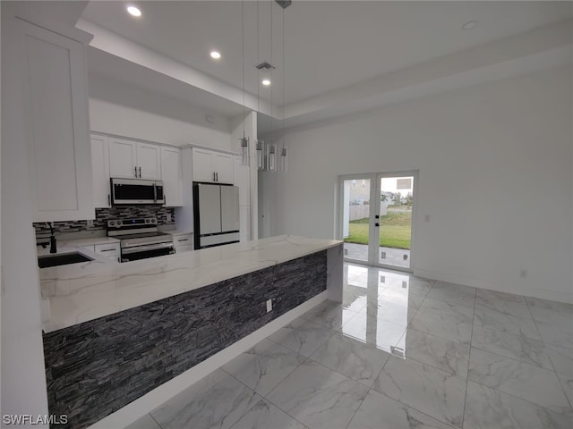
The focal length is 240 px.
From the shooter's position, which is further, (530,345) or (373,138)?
(373,138)

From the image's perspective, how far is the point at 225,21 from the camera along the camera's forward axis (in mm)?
2771

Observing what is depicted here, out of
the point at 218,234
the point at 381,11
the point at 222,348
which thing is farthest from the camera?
the point at 218,234

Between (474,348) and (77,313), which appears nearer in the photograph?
(77,313)

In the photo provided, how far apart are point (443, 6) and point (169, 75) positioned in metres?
3.48

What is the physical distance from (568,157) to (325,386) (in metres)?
4.21

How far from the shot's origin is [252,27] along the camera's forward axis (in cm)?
284

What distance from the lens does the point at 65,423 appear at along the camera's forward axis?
48.6 inches

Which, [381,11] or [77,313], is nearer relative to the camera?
[77,313]

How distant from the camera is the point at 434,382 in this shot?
1.87m

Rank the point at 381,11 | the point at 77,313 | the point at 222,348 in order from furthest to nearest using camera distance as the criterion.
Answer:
the point at 381,11 → the point at 222,348 → the point at 77,313

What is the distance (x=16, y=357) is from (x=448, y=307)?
3954 mm

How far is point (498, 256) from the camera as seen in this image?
3.68m

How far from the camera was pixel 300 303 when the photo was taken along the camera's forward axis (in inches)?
114

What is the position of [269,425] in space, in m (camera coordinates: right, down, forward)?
(-0.10, 1.33, 1.51)

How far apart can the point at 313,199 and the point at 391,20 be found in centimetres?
351

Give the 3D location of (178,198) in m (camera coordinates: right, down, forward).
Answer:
(-1.88, -0.27, 4.20)

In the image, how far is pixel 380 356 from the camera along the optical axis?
218 centimetres

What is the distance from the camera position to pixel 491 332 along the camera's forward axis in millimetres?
2566

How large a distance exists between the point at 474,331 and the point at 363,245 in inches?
108

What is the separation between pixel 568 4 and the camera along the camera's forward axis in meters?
2.50

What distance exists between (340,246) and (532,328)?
2.21 m

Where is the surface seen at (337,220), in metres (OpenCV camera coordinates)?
(1.16, 0.13, 5.39)
